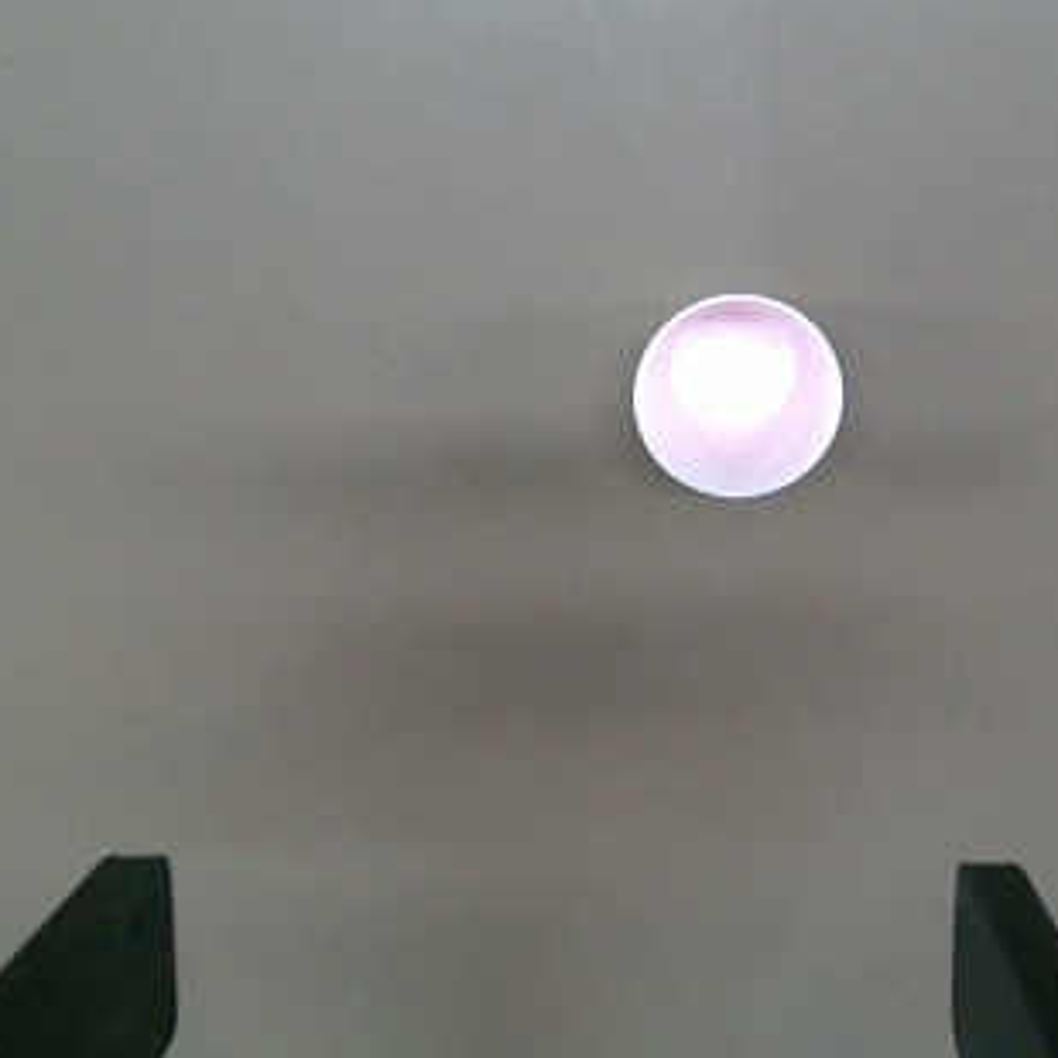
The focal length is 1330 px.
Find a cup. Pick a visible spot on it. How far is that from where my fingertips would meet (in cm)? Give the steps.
Where the fingertips would meet: pixel (571, 893), depth ≈ 16.4 cm
Cup: pixel (737, 392), depth ≈ 56.4 cm
Forward = object depth − fingertip depth = 56.4 − 16.4 = 40.0 cm
Right of the fingertips ≈ 4.6 cm
Down from the fingertips ≈ -6.2 cm
Distance = √(forward² + right² + down²) = √(40.0² + 4.6² + (-6.2)²) = 40.7 cm
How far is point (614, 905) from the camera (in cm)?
61.5
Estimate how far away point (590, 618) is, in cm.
59.0
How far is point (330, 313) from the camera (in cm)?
56.5
